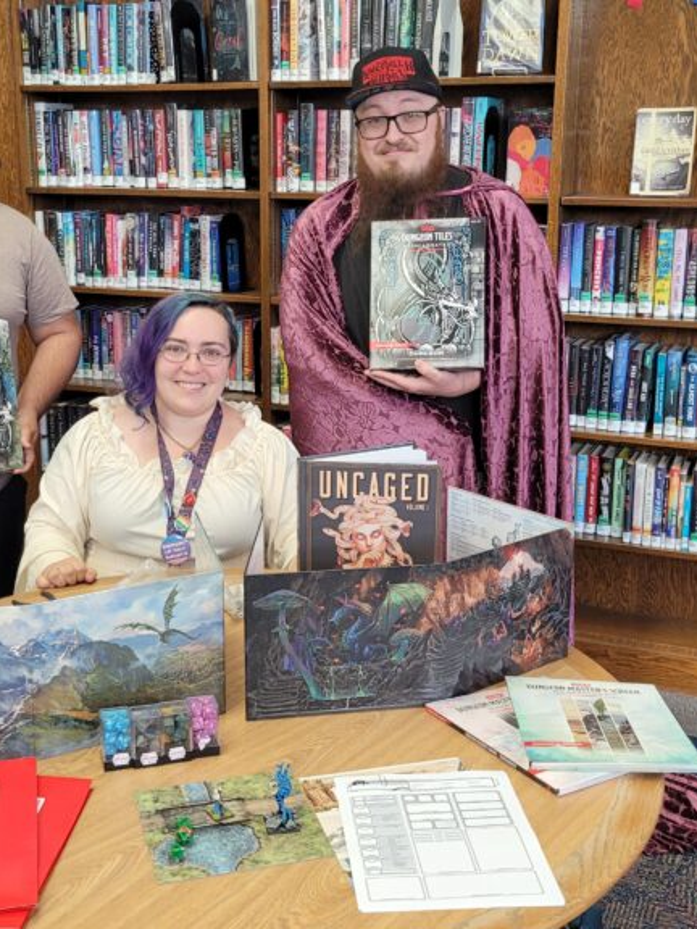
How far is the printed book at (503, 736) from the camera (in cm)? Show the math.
Opposite edges: (427, 705), (619, 774)
Actual size ≈ 30.2 cm
Size in pixels = √((619 − 427)² + (774 − 705)²) = 204 px
Focal length ≈ 1170 px
Distance from the camera = focal length × actual size ÷ size in pixels = 1170 × 30.2 ÷ 204 = 173.2 cm
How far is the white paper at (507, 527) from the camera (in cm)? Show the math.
Opposite edges: (445, 525), (570, 526)
Actual size ≈ 20.7 cm
Size in pixels = √((570 − 445)² + (526 − 525)²) = 125 px
Distance from the camera = focal length × actual size ÷ size in pixels = 1170 × 20.7 ÷ 125 = 193.8 cm
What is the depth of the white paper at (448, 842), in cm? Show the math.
Opposite edges: (345, 848), (540, 840)
Actual size ≈ 24.3 cm
Size in pixels = √((540 − 345)² + (848 − 840)²) = 195 px
Distance from the camera = focal length × actual size ÷ size in pixels = 1170 × 24.3 ÷ 195 = 145.8 cm
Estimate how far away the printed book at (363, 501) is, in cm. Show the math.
Opposite edges: (298, 508), (446, 508)
Actual size ≈ 23.5 cm
Size in pixels = 446 − 298 = 148 px
Distance from the camera = focal length × actual size ÷ size in pixels = 1170 × 23.5 ÷ 148 = 185.8 cm
